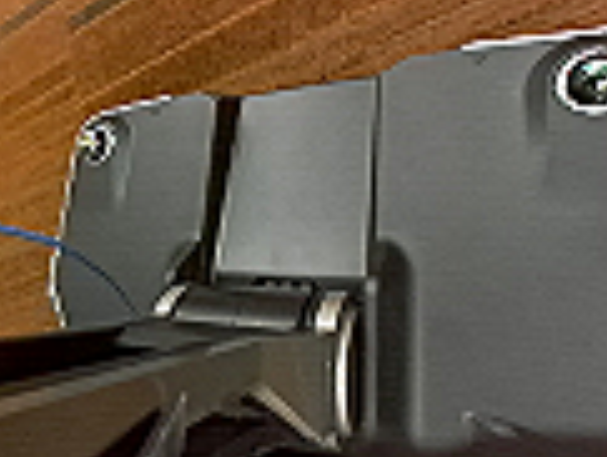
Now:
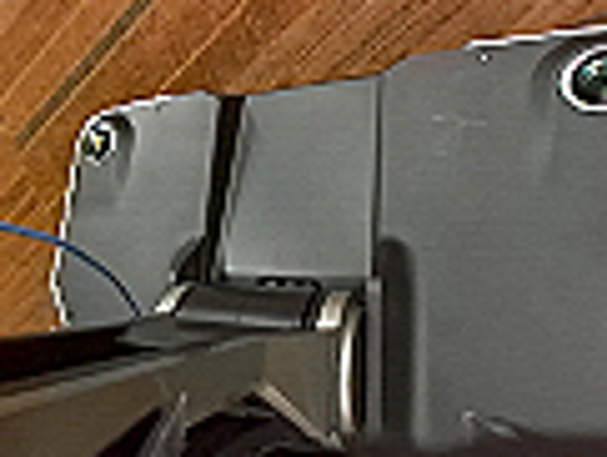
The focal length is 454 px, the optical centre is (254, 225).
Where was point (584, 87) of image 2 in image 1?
moved
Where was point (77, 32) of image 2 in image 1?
out of view
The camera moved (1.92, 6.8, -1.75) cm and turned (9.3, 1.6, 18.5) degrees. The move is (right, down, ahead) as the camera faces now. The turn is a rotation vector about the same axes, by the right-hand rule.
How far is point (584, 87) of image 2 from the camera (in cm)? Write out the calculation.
In image 1: it moved, so can't triangulate
Depth by eye ≈ 36.7 cm
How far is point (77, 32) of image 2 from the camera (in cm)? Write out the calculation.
In image 1: out of view, so can't triangulate
Depth by eye ≈ 101.0 cm
